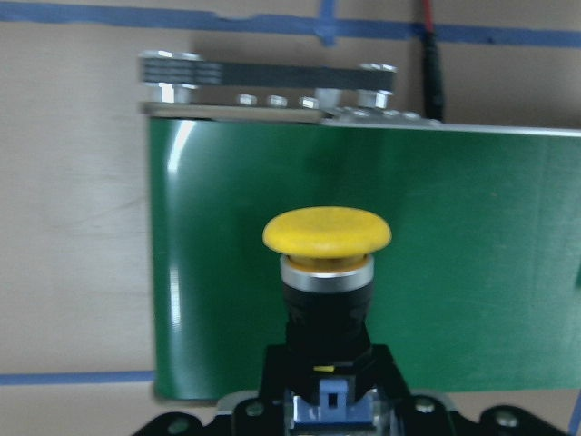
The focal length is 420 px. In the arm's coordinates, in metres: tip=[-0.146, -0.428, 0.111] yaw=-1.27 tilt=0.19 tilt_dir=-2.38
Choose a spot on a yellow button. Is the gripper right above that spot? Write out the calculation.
Yellow button: at (328, 232)
Spot straight below the gripper: (325, 370)
Gap right in the image ≈ -0.002 m
Gap up in the image ≈ 0.059 m
Image right, in the arm's axes = (cos(yaw), sin(yaw)) = (cos(-1.27), sin(-1.27)) = (0.296, -0.955)
Image up, in the arm's axes = (-sin(yaw), cos(yaw)) = (0.955, 0.296)
Move = gap right × image right + gap up × image up = -0.002 × (0.296, -0.955) + 0.059 × (0.955, 0.296) = (0.056, 0.019) m
New position = tip + move = (-0.146, -0.428) + (0.056, 0.019) = (-0.090, -0.409) m
Distance to move = √(0.056² + 0.019²) = 0.059 m
Lined up (within 0.02 m)? 0.059 ≥ 0.02, so no
